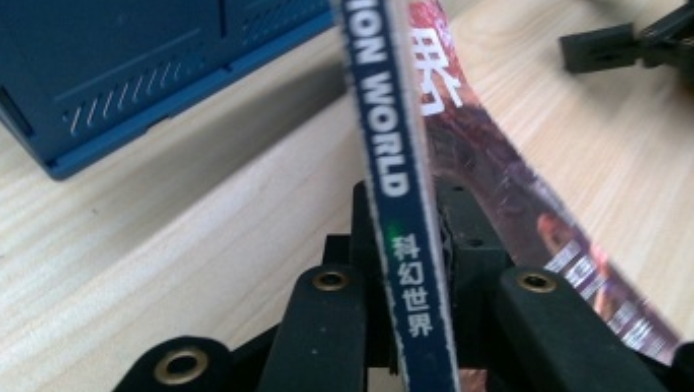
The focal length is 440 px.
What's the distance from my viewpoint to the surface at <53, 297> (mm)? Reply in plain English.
The z-distance from the camera to the surface at <53, 297> is 157 mm.
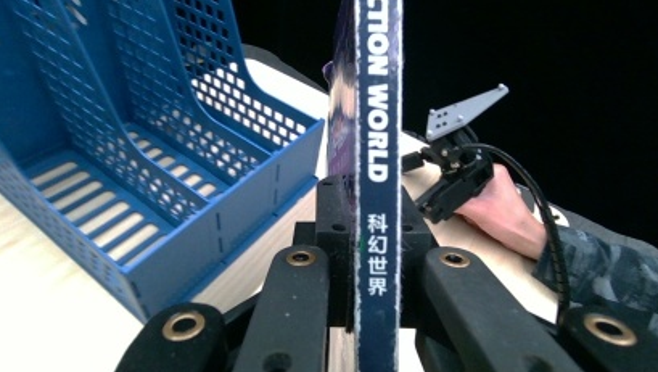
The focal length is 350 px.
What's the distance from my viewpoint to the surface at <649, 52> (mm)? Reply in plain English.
The z-distance from the camera to the surface at <649, 52> is 850 mm.
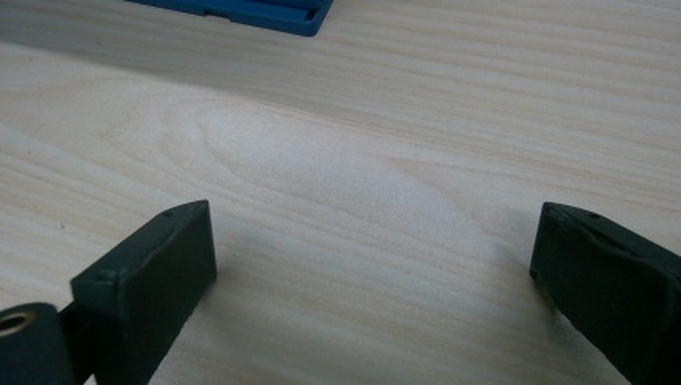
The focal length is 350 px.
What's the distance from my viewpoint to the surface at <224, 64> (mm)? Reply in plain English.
The z-distance from the camera to the surface at <224, 64> is 137 mm.
